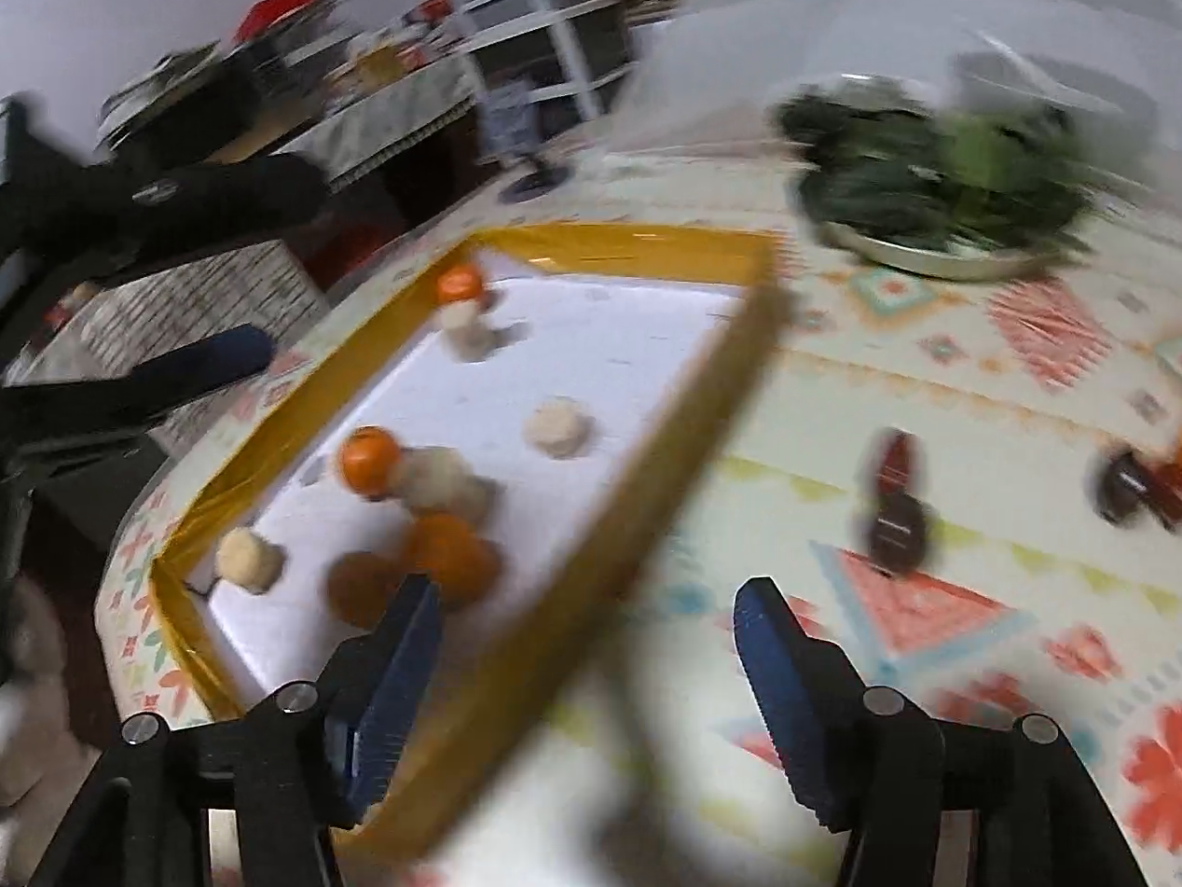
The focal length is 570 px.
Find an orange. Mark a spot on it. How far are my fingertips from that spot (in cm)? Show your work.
Where the fingertips would meet: pixel (590, 594), depth ~ 12.9 cm
Orange: pixel (369, 454), depth ~ 26.7 cm
Ahead = object depth - fingertip depth = 26.7 - 12.9 = 13.8 cm
Right of the fingertips ~ -10.7 cm
Down from the fingertips ~ -2.8 cm
Distance = sqrt(ahead**2 + right**2 + down**2) = sqrt(13.8**2 + (-10.7)**2 + (-2.8)**2) = 17.7 cm
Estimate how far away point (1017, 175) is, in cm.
21.7
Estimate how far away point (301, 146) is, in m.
1.13
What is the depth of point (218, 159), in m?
1.02
